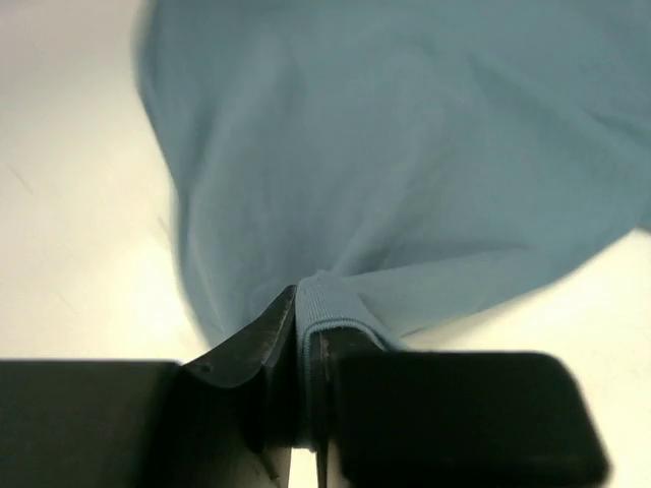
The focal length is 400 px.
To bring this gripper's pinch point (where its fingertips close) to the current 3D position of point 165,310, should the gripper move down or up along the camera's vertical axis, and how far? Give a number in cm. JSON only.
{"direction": "down", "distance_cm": 3.2}

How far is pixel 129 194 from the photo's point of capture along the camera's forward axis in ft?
1.123

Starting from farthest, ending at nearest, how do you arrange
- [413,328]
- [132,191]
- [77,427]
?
[132,191], [413,328], [77,427]

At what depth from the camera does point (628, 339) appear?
315 millimetres

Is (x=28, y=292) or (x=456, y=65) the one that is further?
(x=456, y=65)

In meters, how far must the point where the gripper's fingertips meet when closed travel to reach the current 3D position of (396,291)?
0.158

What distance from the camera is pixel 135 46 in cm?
37.6

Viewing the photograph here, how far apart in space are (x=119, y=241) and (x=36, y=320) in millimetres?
90

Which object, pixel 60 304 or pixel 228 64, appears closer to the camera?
pixel 60 304

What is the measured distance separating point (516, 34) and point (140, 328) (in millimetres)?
425

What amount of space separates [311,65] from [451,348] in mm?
271

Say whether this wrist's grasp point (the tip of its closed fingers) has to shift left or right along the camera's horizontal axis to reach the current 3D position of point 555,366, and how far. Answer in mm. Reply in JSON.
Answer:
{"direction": "right", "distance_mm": 25}

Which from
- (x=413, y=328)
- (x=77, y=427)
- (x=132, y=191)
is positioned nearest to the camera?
(x=77, y=427)

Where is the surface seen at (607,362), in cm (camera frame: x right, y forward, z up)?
(22.7, 31.1, -8.9)

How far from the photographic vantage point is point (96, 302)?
32.1cm

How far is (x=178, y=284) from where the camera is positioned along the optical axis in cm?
32.5

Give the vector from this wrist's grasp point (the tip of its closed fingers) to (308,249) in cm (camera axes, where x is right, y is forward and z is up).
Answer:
(-0.5, 16.6, 1.8)

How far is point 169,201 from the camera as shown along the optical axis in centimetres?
34.1

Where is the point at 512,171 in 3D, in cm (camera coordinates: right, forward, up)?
(16.1, 33.4, 6.7)

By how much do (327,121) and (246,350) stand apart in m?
0.289

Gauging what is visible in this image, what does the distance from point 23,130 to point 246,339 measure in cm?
38.7

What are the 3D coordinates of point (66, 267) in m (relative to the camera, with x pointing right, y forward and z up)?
(-0.212, 0.328, -0.015)

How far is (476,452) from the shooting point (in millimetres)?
28

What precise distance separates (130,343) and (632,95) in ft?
1.595

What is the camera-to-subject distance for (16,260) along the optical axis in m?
0.329

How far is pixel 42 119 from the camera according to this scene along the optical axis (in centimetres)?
35.9

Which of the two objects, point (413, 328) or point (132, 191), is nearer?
point (413, 328)
